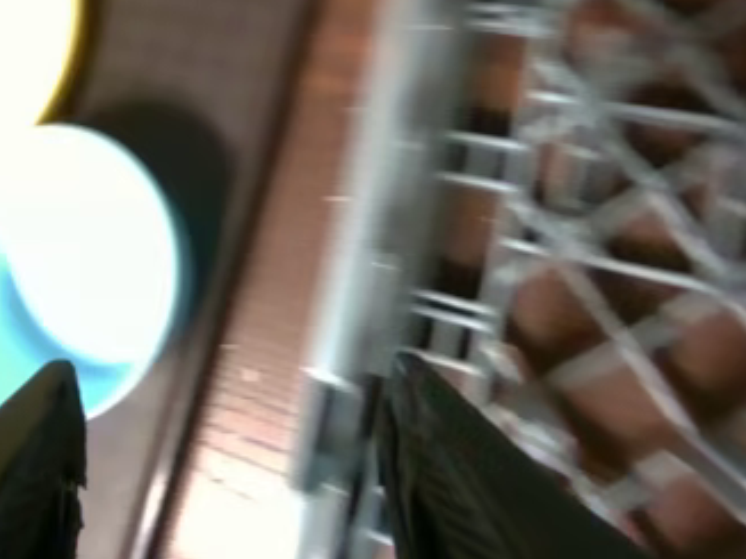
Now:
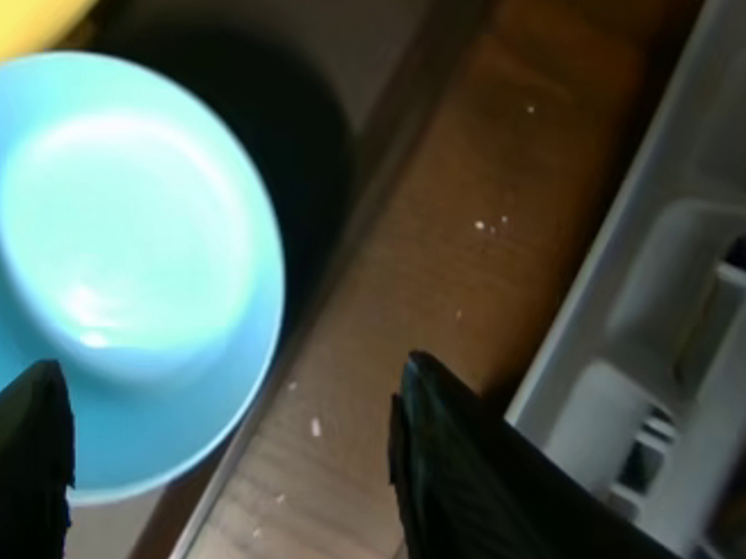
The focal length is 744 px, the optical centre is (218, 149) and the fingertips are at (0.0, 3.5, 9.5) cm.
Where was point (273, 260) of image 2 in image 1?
[178, 253]
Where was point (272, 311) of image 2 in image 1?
[180, 289]
